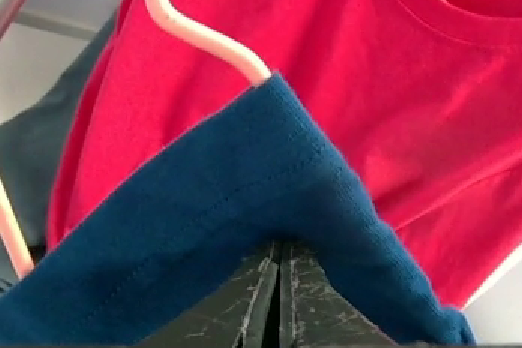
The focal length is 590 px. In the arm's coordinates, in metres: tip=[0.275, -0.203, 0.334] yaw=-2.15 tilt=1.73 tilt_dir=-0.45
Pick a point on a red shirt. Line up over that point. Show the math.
Red shirt: pixel (455, 74)
Where the gripper would land: (281, 250)
Gap right in the image ≈ 0.152 m
Gap up in the image ≈ 0.274 m
Image right, in the arm's axes = (cos(yaw), sin(yaw)) = (cos(-2.15), sin(-2.15)) = (-0.547, -0.837)
Image up, in the arm's axes = (-sin(yaw), cos(yaw)) = (0.837, -0.547)
Move = gap right × image right + gap up × image up = 0.152 × (-0.547, -0.837) + 0.274 × (0.837, -0.547) = (0.146, -0.277) m
Target = tip + move = (0.275, -0.203) + (0.146, -0.277) = (0.421, -0.480) m
Length of the move = √(0.146² + (-0.277)²) = 0.313 m
Lined up already (within 0.02 m)? 0.313 ≥ 0.02, so no
